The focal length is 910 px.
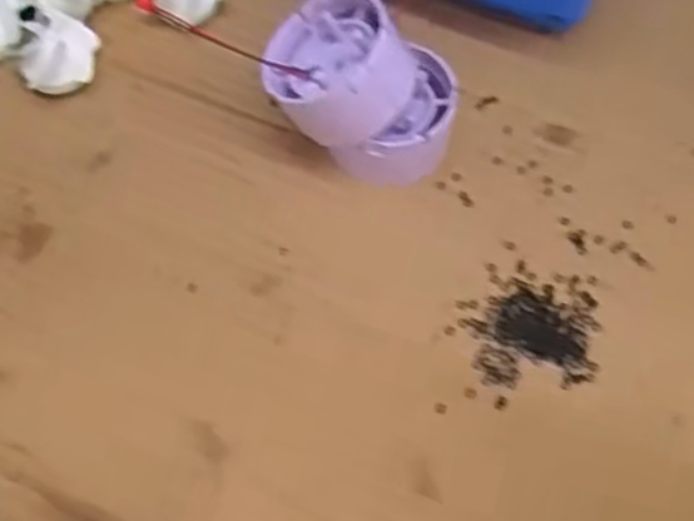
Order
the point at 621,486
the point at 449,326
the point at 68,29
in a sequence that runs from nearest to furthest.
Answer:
1. the point at 621,486
2. the point at 449,326
3. the point at 68,29

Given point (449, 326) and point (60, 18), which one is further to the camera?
point (60, 18)

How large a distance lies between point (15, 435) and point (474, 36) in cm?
22.8

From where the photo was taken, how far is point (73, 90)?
35.1 centimetres

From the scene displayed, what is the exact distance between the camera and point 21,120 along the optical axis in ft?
1.131

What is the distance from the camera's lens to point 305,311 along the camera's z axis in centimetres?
31.2

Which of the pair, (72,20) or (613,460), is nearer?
(613,460)

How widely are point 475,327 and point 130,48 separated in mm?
180

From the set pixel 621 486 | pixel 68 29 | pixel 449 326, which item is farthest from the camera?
pixel 68 29

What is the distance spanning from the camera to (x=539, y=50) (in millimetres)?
362

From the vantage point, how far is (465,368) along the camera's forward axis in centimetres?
30.2

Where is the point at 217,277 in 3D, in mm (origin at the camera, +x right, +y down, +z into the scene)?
(-46, 6, 317)

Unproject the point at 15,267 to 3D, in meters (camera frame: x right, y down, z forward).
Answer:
(-0.118, 0.002, 0.315)

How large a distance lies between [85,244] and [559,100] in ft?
0.606

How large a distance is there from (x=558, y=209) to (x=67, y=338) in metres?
0.178

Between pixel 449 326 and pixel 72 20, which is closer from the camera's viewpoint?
pixel 449 326

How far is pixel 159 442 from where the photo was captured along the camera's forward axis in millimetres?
287

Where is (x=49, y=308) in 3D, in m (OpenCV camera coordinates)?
(-0.104, 0.017, 0.310)

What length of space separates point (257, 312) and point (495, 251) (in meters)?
0.086

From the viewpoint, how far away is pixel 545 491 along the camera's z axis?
28.1cm

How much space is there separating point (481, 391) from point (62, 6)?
0.217m

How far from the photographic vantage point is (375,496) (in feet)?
0.924

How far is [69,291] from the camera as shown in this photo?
0.313 metres
